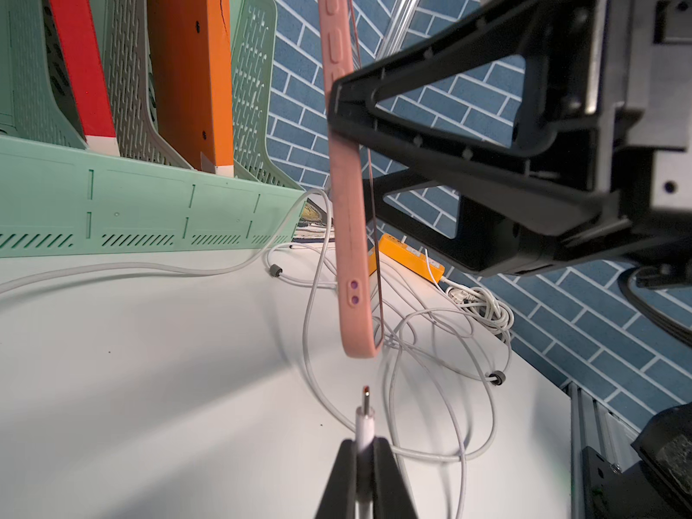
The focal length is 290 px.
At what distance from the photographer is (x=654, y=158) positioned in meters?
0.076

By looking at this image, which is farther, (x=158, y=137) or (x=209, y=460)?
(x=158, y=137)

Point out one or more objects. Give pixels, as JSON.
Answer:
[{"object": "phone", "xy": [350, 225]}]

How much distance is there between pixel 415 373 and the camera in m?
0.330

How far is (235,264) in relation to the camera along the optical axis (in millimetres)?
348

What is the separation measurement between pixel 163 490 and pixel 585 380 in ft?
2.212

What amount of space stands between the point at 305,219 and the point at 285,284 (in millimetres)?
185

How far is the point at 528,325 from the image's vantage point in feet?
1.878

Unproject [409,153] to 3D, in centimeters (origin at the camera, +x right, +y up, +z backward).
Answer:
(2.1, 3.1, -9.4)

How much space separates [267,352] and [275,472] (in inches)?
3.76

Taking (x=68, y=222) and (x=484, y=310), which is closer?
(x=68, y=222)

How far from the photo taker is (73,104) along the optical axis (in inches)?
10.13

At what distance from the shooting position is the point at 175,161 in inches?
12.78

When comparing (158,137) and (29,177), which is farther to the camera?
(158,137)

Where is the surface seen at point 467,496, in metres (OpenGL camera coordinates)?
(0.104, -0.190, -0.230)

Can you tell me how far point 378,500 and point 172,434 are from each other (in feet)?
0.546

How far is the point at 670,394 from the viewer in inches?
17.74

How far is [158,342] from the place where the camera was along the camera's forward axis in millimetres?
223
